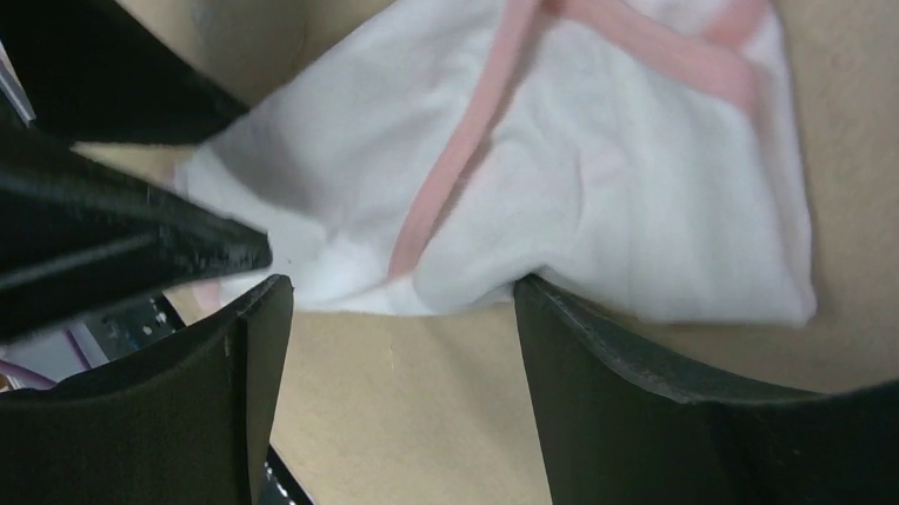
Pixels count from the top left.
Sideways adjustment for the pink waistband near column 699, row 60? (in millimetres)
right by 60 mm

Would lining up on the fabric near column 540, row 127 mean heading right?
yes

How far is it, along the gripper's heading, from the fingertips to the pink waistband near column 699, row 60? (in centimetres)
roughly 0.9 cm

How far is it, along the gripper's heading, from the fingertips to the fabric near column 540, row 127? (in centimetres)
roughly 1.7 cm

